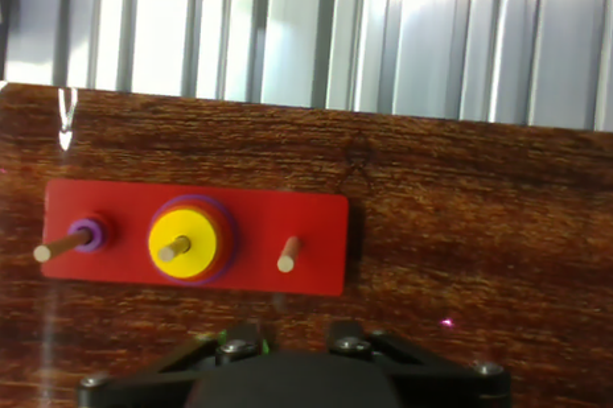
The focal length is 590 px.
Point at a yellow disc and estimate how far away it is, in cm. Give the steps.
Location: (184, 222)
Edge pixels: (148, 243), (217, 243)
Size in the image = 217 - 148 = 69 px
True size: about 3.7 cm
Distance = focal length * true size / size in the image = 590 * 3.7 / 69 = 31.6 cm
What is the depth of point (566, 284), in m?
0.343
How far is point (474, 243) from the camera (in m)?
0.345
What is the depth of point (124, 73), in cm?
35.8
